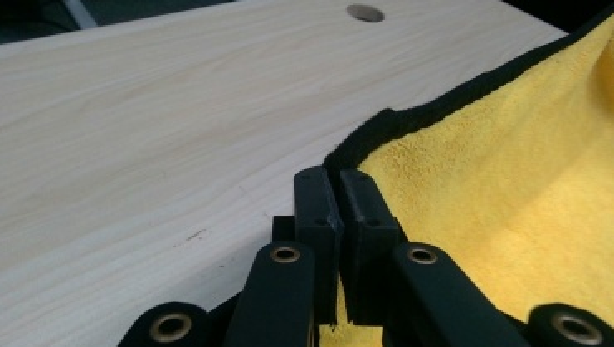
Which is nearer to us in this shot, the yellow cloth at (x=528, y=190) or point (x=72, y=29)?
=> yellow cloth at (x=528, y=190)
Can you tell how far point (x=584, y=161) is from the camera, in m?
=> 0.310
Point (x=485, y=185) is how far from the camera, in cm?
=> 24.7
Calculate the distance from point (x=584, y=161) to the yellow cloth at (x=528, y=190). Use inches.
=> 3.2
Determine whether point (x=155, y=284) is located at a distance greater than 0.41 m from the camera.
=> no
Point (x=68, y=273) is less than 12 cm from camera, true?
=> no
